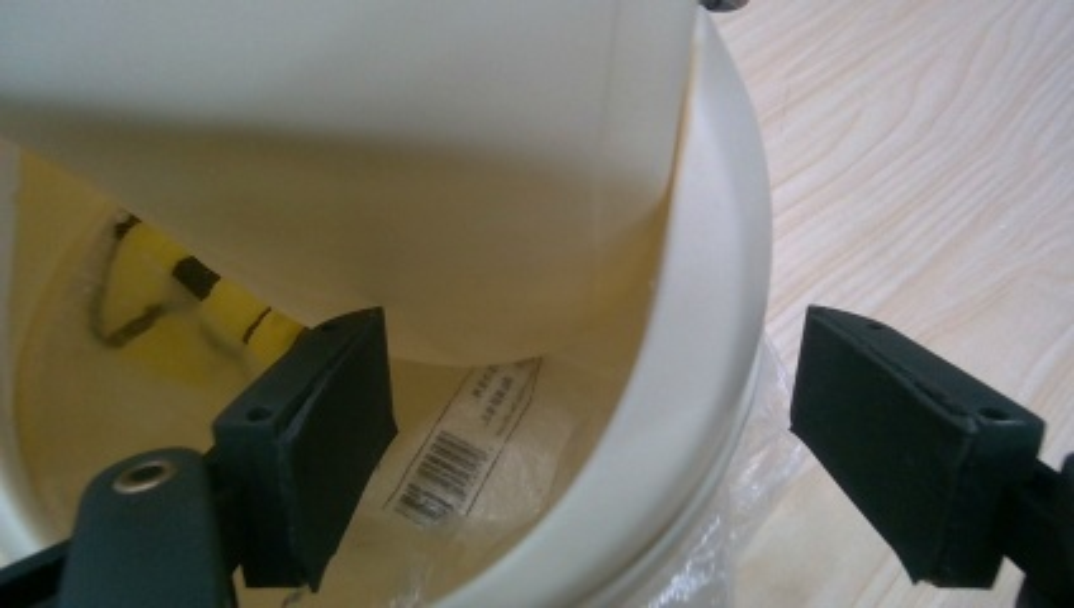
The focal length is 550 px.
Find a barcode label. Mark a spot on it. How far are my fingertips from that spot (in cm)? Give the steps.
Where the fingertips would meet: pixel (587, 335), depth ≈ 11.2 cm
Barcode label: pixel (436, 490), depth ≈ 20.5 cm
Forward = object depth - fingertip depth = 20.5 - 11.2 = 9.3 cm
Right of the fingertips ≈ -4.7 cm
Down from the fingertips ≈ 6.4 cm
Total distance = √(forward² + right² + down²) = √(9.3² + (-4.7)² + 6.4²) = 12.2 cm
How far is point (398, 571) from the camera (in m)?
0.19
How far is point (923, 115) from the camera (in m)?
0.32
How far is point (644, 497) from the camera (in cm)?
6.3
